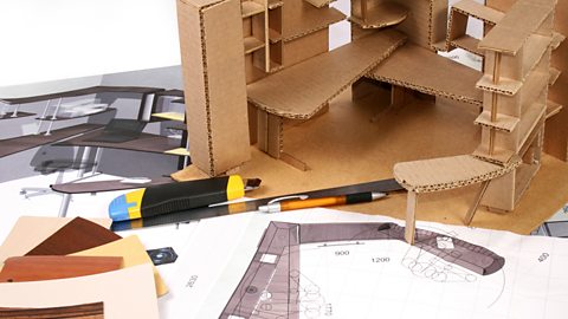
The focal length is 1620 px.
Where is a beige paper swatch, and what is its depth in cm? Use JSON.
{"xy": [129, 256], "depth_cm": 158.6}
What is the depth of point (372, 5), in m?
1.856
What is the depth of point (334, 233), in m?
1.624
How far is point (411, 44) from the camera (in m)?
1.859
